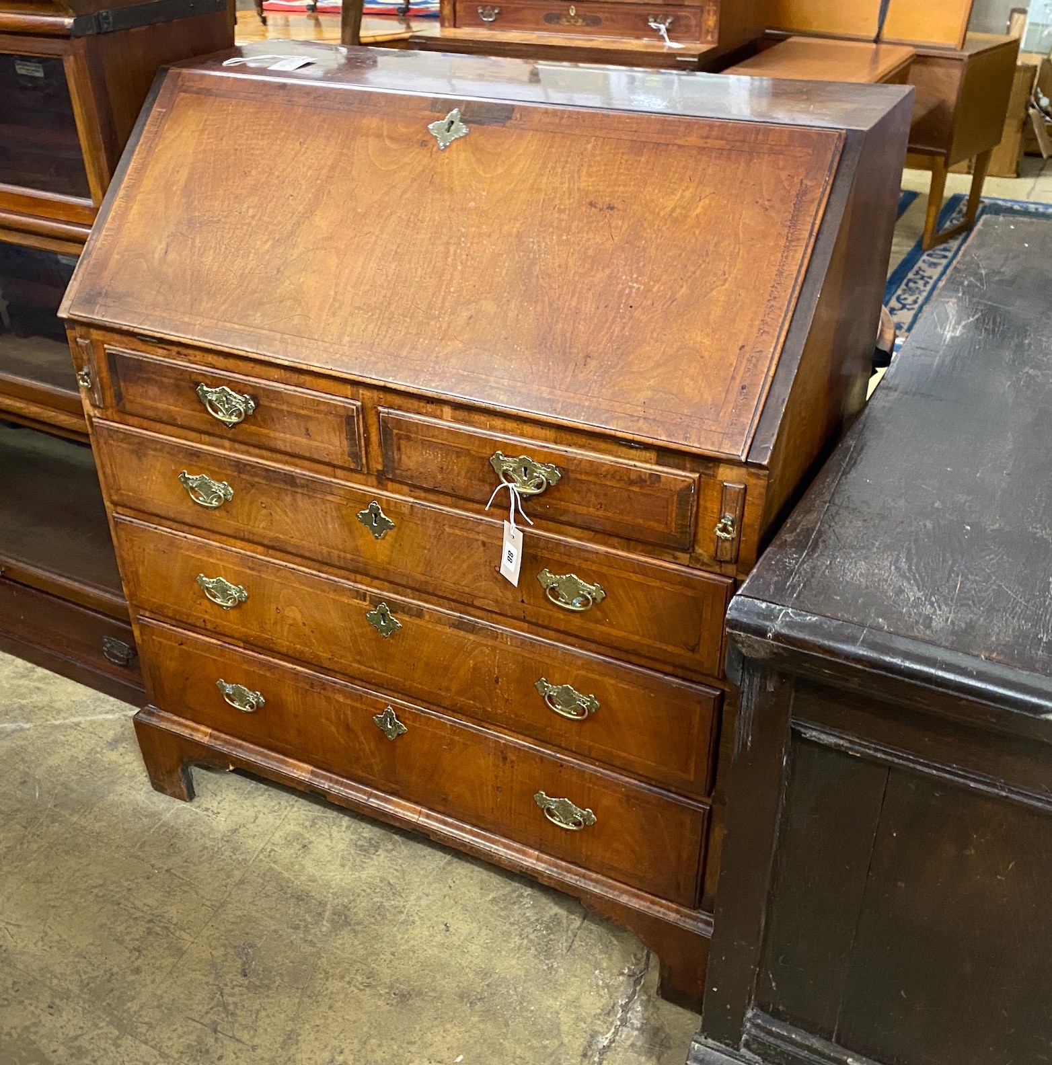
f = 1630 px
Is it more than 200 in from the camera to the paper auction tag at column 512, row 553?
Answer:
no
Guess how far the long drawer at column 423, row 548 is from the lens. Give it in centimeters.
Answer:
Around 208.5 cm.
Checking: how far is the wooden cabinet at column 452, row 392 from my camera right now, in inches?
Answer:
Roughly 76.1 in from the viewpoint.
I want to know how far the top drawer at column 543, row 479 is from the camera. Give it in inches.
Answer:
Close to 75.9 in.
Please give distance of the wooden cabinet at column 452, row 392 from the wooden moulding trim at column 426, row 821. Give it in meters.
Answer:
Approximately 0.723 m.
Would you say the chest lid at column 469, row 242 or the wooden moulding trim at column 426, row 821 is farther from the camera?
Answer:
The wooden moulding trim is farther.
